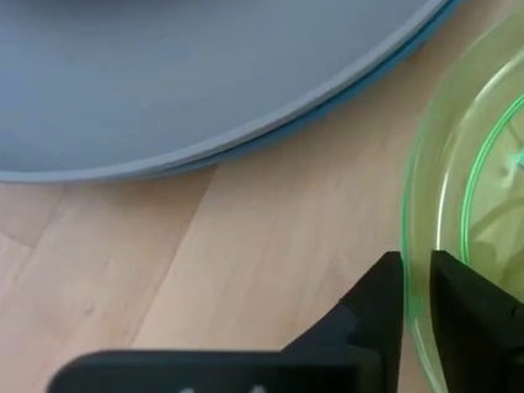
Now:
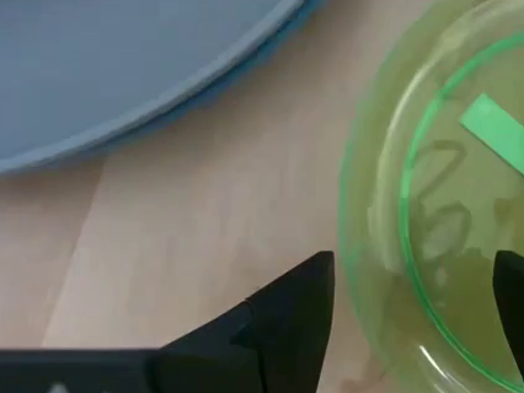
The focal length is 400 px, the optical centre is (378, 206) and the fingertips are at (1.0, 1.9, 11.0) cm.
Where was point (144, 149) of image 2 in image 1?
[249, 164]
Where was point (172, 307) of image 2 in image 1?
[257, 319]
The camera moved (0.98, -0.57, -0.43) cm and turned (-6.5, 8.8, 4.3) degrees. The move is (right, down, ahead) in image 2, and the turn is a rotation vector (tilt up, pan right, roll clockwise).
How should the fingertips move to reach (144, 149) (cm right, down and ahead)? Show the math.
In image 1: (249, 164)
Lens distortion: small
Without the rotation = (249, 164) rotated by (6.5, -8.8, -4.3) degrees = (169, 126)
Parallax in x = 169 - 144 = 25 px
Pixels from centre = 169 - 378 = -209 px
Depth = (focal length · move right - pixels from centre · move ahead) / parallax = (400 · 0.98 - (-209) · (-0.43)) / 25 = (392 - 89.87) / 25 = 302.13 / 25 = 12.1 cm
Right of the camera = (x - centre x) · depth / focal length = (144 - 378) · 12.1 / 400 = -7.1 cm
Down from the camera = (y - centre y) · depth / focal length = (149 - 206) · 12.1 / 400 = -1.7 cm
From the fingertips = (right, down, depth) - fingertips = (-7.1, -1.7, 12.1) - (1.0, 1.9, 11.0) = (-8.1, -3.6, 1.1) cm
Between the fingers? no
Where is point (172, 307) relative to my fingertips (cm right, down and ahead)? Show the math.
In image 1: (257, 319)
Lens distortion: small
Without the rotation = (257, 319) rotated by (6.5, -8.8, -4.3) degrees = (198, 288)
Parallax in x = 198 - 172 = 26 px
Pixels from centre = 198 - 378 = -180 px
Depth = (focal length · move right - pixels from centre · move ahead) / parallax = (400 · 0.98 - (-180) · (-0.43)) / 26 = (392 - 77.4) / 26 = 314.6 / 26 = 12.1 cm
Right of the camera = (x - centre x) · depth / focal length = (172 - 378) · 12.1 / 400 = -6.2 cm
Down from the camera = (y - centre y) · depth / focal length = (307 - 206) · 12.1 / 400 = 3.1 cm
From the fingertips = (right, down, depth) - fingertips = (-6.2, 3.1, 12.1) - (1.0, 1.9, 11.0) = (-7.2, 1.2, 1.1) cm
Between the fingers? no
